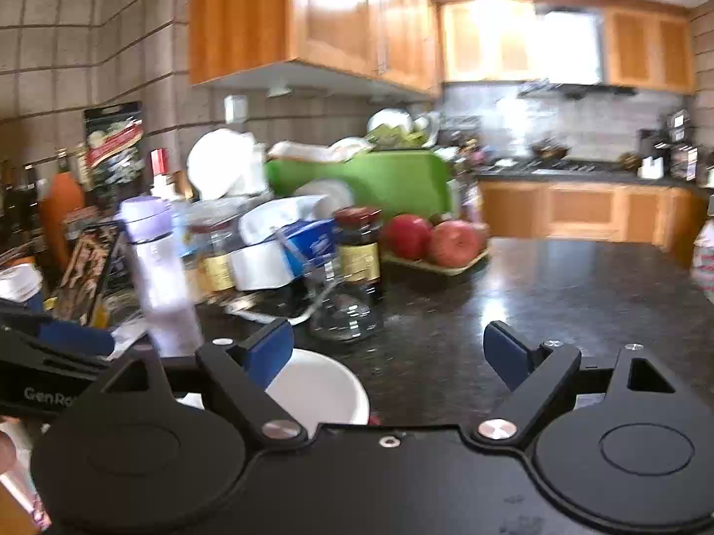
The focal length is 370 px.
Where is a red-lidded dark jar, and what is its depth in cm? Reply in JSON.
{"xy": [359, 225], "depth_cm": 48.1}
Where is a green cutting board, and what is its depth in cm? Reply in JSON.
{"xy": [392, 180], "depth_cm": 75.8}
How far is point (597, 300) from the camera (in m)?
0.464
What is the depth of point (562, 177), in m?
2.401
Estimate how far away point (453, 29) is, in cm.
251.7
